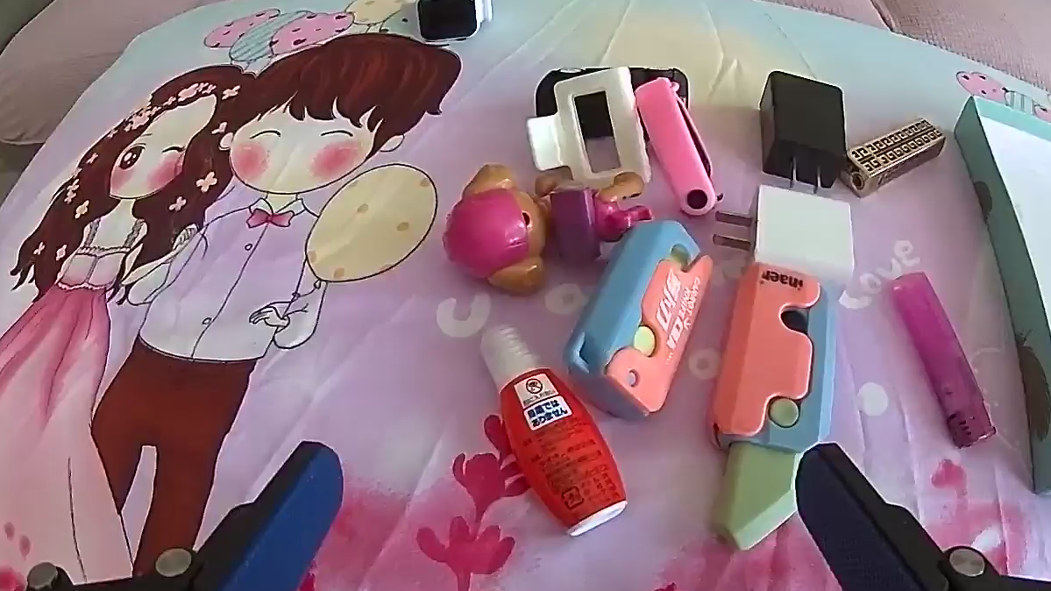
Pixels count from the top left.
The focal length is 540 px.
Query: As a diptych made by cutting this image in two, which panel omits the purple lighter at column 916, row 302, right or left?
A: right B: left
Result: B
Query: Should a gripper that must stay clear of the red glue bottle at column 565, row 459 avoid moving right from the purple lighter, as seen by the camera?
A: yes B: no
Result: B
